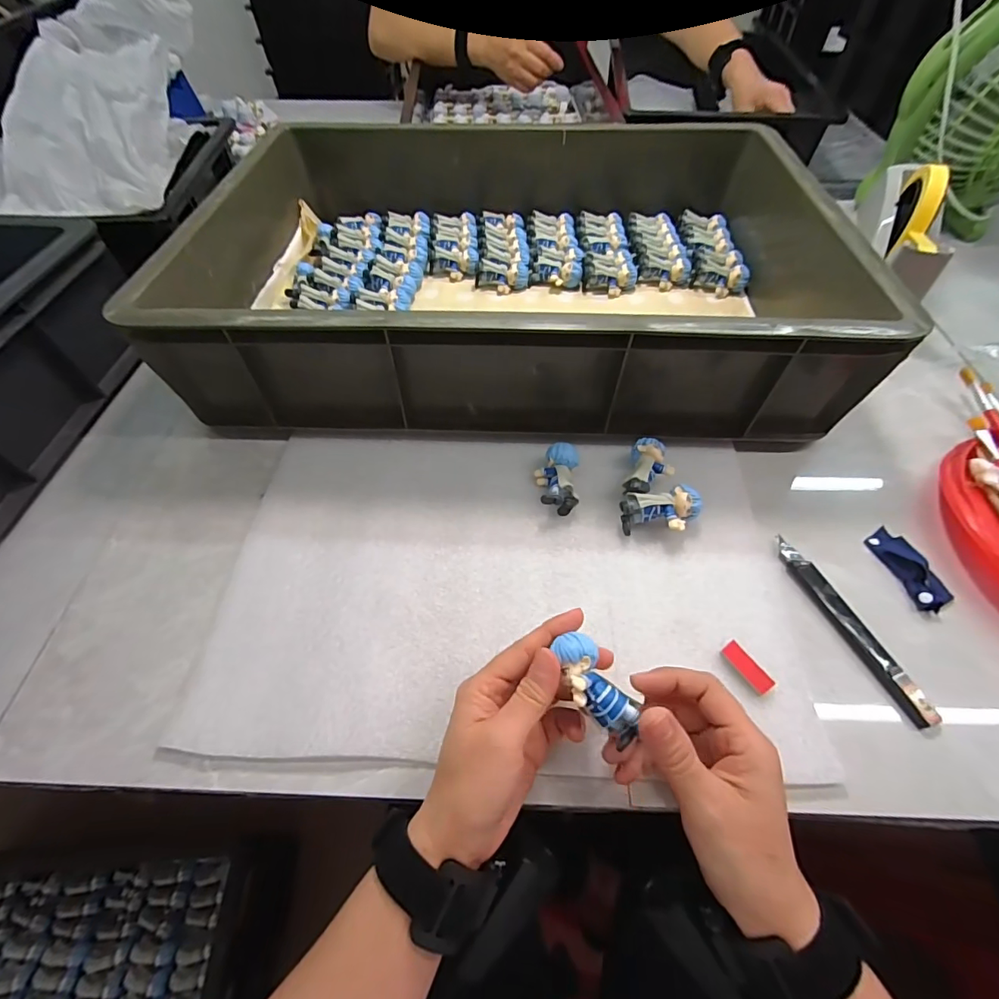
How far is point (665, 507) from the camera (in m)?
0.352
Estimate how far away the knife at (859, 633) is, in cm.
32.5
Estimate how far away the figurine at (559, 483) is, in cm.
38.6
